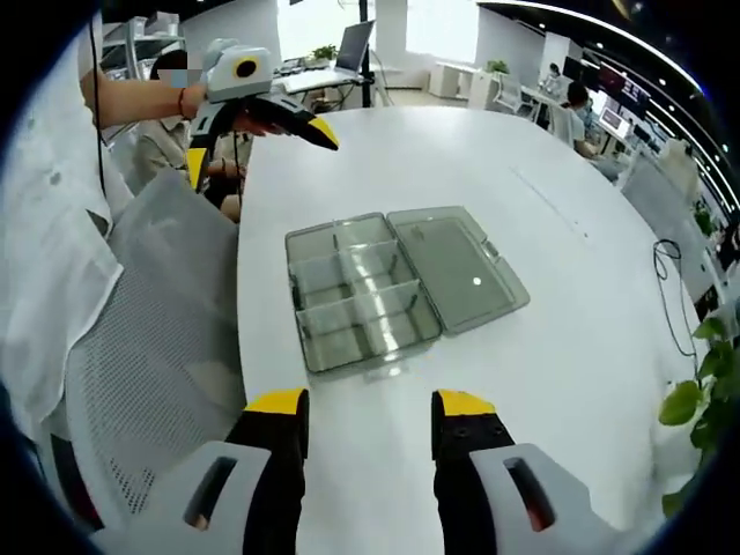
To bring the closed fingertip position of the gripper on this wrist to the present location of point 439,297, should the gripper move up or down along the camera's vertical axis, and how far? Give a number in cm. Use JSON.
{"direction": "up", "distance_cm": 4.8}

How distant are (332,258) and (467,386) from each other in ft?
0.590

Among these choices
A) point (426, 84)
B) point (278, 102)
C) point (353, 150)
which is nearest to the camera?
point (278, 102)

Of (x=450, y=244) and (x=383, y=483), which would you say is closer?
(x=383, y=483)

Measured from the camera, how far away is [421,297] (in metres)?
0.223

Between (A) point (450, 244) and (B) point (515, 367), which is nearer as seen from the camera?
(B) point (515, 367)

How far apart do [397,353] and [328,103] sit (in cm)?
371.4

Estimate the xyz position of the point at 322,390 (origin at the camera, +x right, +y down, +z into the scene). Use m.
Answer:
(-0.045, 0.098, 0.207)

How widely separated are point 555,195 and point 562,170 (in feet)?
0.732

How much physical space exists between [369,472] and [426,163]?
493 millimetres

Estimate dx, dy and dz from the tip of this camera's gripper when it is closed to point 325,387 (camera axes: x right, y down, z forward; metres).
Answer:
(-0.046, 0.035, 0.083)

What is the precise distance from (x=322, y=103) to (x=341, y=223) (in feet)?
11.828

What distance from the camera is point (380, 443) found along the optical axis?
179mm

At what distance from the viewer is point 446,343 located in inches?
9.15

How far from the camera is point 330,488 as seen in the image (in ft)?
0.504

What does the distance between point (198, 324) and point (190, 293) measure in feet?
0.124

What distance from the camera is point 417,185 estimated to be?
1.269ft

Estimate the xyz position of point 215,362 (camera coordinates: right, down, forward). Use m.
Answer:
(-0.165, 0.084, 0.213)

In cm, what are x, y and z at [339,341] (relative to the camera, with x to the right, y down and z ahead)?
(-3.1, 5.6, 23.1)

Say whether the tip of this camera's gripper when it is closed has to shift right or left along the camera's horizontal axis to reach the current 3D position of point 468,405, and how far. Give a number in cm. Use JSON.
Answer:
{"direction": "right", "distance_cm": 3.6}

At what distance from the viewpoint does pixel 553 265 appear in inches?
11.41

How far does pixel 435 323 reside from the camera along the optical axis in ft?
0.673

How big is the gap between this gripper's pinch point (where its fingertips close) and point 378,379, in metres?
0.092

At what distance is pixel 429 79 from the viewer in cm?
351.5

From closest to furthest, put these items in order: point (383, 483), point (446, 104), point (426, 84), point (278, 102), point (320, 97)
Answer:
point (383, 483) → point (278, 102) → point (320, 97) → point (446, 104) → point (426, 84)

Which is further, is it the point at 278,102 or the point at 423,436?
the point at 278,102

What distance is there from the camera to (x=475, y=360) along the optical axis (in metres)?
0.221
